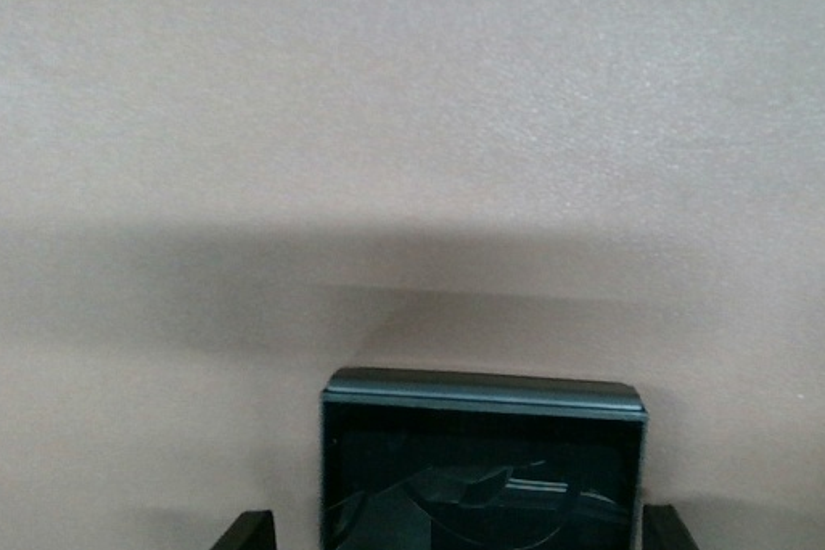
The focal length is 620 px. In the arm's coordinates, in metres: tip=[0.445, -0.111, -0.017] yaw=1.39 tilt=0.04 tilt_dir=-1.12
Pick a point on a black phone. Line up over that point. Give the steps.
Black phone: at (483, 500)
Going straight down, the gripper lands at: (459, 520)
Offset right in the picture: about 0.008 m
Offset up in the picture: about 0.018 m
Picture right, in the arm's axes = (cos(yaw), sin(yaw)) = (cos(1.39), sin(1.39)) = (0.180, 0.984)
Picture up, in the arm's axes = (-sin(yaw), cos(yaw)) = (-0.984, 0.180)
Move = offset right * picture right + offset up * picture up = 0.008 * (0.180, 0.984) + 0.018 * (-0.984, 0.180) = (-0.016, 0.011) m
Goal = tip + move = (0.445, -0.111) + (-0.016, 0.011) = (0.429, -0.100) m
Distance to move = sqrt((-0.016)^2 + 0.011^2) = 0.019 m
Lined up before moving (within 0.02 m)? 0.019 < 0.02, so yes
